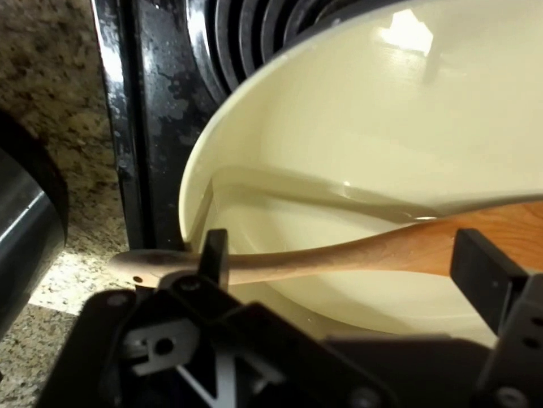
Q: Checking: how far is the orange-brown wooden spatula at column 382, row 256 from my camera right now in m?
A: Approximately 0.246 meters.
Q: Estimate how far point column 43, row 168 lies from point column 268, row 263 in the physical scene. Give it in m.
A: Best guess: 0.257 meters.
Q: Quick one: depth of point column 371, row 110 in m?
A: 0.222 meters, roughly.
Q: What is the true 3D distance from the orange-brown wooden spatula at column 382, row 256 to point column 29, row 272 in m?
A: Straight line: 0.304 meters.
